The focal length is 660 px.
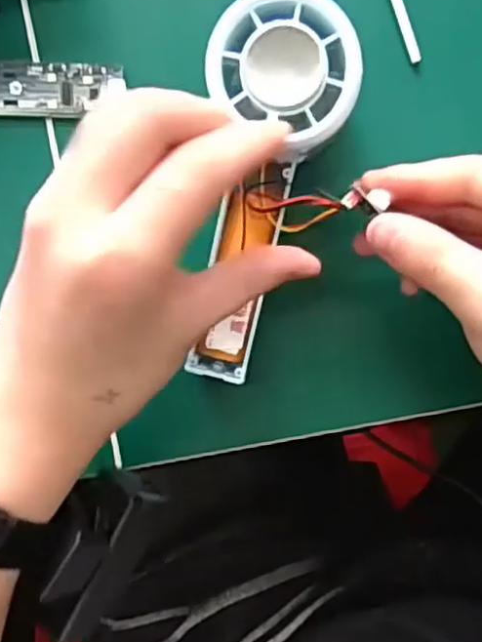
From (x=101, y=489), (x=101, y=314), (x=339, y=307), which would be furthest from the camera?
(x=339, y=307)

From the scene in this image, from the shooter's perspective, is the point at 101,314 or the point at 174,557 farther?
the point at 174,557

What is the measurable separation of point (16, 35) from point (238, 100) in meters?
0.130

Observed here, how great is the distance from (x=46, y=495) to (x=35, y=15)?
8.72 inches

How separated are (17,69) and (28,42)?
0.015 meters

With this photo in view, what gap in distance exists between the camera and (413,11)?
1.005 feet

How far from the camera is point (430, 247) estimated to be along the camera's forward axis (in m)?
0.240

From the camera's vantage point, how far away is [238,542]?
1.210 ft

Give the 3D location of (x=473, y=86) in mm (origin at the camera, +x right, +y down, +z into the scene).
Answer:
(106, -106, 305)

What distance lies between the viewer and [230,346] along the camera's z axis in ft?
0.933

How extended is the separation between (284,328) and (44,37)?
0.575 feet

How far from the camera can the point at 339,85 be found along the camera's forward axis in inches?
10.06

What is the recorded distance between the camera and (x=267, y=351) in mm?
304

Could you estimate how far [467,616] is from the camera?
333 millimetres

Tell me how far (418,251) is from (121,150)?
4.29 inches

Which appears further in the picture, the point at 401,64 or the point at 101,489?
the point at 401,64

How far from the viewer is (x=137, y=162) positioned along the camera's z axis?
0.210m

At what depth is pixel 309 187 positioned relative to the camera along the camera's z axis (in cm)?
30.3

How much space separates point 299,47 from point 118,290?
11.8 cm

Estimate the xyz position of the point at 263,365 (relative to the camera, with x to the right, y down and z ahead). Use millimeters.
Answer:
(11, 21, 304)

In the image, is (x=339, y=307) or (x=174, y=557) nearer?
(x=339, y=307)

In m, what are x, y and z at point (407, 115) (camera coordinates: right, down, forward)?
(0.076, -0.093, 0.308)

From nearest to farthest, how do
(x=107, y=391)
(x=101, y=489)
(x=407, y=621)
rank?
1. (x=107, y=391)
2. (x=101, y=489)
3. (x=407, y=621)
